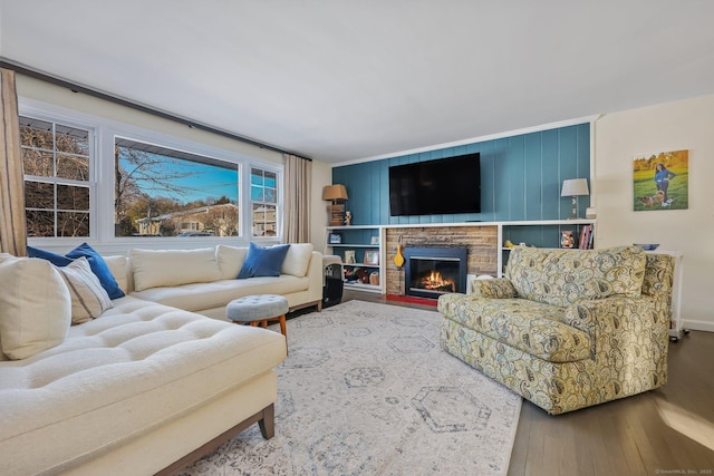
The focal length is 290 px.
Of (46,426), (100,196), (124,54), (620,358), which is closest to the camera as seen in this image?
(46,426)

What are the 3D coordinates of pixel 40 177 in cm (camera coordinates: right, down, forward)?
(-276, -53, 256)

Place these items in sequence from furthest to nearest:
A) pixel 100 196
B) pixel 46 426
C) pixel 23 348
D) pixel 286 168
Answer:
pixel 286 168 > pixel 100 196 > pixel 23 348 > pixel 46 426

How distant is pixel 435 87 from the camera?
2633mm

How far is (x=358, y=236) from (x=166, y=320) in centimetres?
393

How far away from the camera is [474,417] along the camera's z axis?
151cm

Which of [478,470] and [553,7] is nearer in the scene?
[478,470]

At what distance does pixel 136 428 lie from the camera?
34.8 inches

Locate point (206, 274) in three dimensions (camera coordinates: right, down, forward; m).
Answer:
(-1.56, 0.38, 3.05)

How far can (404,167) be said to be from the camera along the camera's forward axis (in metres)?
4.59

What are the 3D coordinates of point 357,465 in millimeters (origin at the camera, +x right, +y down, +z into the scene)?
(2, 931, 1198)

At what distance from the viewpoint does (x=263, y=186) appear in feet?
14.9

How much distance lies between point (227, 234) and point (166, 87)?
1926mm

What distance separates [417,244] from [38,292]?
398 cm

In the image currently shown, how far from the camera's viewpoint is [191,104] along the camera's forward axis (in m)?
2.98

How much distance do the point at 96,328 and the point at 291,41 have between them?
206 centimetres

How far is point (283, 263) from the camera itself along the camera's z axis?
360cm

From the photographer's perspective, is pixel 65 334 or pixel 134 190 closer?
pixel 65 334

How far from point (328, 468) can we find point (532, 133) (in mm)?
4083

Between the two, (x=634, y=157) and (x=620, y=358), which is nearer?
(x=620, y=358)

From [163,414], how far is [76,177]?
115 inches

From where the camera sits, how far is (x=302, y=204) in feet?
16.0

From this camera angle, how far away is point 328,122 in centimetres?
343
